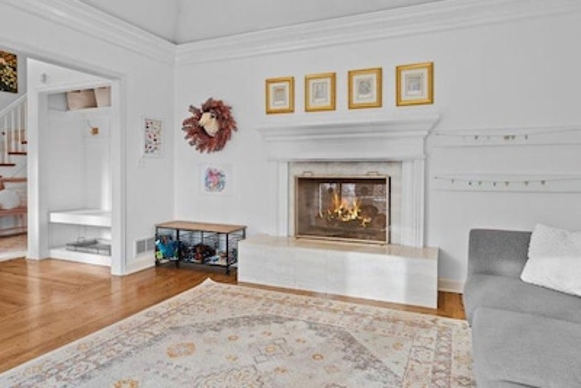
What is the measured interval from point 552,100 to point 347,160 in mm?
1766

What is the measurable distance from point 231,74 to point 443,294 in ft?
10.2

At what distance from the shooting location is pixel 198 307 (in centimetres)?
321

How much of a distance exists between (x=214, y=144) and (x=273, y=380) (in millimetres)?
2880

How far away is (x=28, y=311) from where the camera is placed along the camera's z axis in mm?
3112

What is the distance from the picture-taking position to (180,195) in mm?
4854

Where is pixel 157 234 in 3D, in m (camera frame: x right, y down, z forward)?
(-1.51, 0.45, 4.56)

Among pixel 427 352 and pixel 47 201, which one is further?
pixel 47 201

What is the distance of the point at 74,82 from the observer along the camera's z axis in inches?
176

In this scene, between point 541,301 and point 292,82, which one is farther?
point 292,82

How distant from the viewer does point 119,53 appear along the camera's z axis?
13.0ft

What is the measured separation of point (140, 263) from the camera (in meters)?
4.36

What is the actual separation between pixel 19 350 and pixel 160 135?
2.66 meters

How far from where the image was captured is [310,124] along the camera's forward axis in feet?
13.0

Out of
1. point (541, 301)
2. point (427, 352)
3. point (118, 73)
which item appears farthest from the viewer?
point (118, 73)

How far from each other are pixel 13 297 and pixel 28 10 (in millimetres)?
2387

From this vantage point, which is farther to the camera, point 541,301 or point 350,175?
point 350,175

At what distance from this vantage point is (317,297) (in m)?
3.53

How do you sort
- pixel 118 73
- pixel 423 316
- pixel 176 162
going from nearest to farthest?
pixel 423 316
pixel 118 73
pixel 176 162

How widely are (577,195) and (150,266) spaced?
13.4 ft

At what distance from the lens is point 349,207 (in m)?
4.16

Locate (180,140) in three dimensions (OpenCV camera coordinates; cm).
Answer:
(-133, -66, 479)

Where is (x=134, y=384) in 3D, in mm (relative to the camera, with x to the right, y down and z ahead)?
(-796, 956, 2090)
